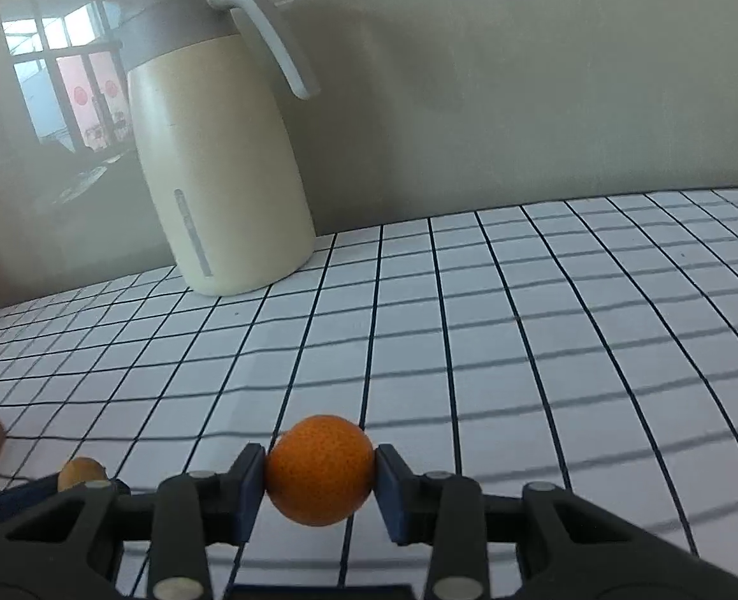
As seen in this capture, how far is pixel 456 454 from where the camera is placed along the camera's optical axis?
0.209 metres

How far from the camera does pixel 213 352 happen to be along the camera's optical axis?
32.9 cm

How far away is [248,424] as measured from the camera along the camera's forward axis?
0.254m

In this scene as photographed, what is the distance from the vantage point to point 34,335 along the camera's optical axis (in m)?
0.436

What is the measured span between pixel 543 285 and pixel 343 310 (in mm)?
146

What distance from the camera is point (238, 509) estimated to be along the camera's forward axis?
88mm

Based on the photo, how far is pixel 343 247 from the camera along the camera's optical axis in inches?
17.66

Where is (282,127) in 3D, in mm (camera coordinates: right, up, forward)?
(-71, 148, 385)

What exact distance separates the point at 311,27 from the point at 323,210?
0.649ft

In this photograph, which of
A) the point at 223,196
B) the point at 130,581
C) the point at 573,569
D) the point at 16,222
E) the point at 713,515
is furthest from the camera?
the point at 16,222

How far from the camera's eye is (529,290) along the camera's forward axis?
1.050 feet

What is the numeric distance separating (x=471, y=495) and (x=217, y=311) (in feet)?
1.108

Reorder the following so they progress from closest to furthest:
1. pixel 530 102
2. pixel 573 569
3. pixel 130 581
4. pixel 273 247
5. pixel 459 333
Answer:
pixel 573 569 < pixel 130 581 < pixel 459 333 < pixel 273 247 < pixel 530 102

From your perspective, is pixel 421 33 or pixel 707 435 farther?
pixel 421 33

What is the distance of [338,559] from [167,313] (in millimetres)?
304

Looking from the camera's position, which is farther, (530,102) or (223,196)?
(530,102)

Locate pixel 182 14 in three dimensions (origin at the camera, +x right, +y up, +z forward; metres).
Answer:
(-0.138, 0.228, 0.304)

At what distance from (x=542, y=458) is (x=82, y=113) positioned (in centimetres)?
57.5

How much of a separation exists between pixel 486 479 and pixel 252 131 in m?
0.307

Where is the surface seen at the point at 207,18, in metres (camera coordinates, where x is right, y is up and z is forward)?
(-0.121, 0.228, 0.315)

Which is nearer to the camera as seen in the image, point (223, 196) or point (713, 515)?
point (713, 515)

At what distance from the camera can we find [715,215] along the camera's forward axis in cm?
36.9

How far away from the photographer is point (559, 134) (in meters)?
0.448
